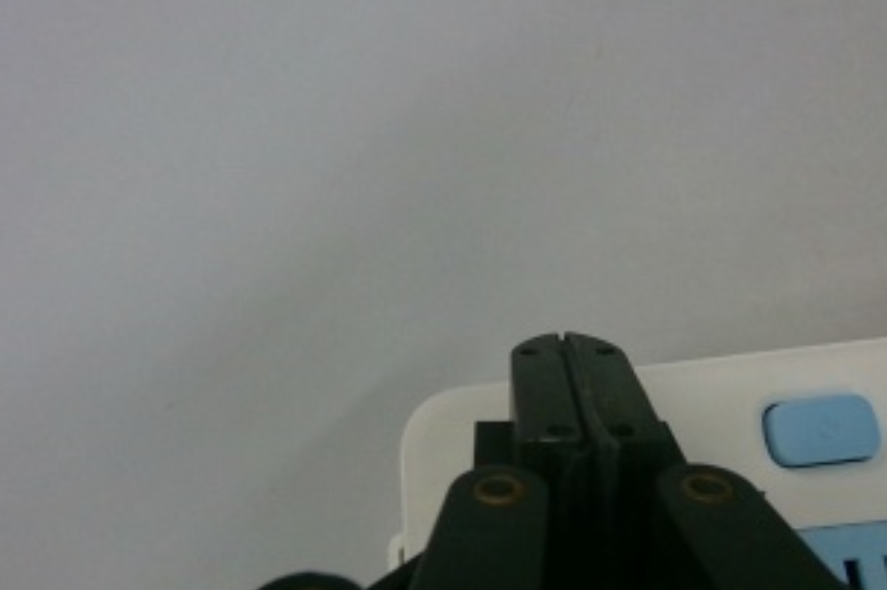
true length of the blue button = 1.9 cm
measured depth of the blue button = 11.1 cm
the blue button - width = 1.2 cm
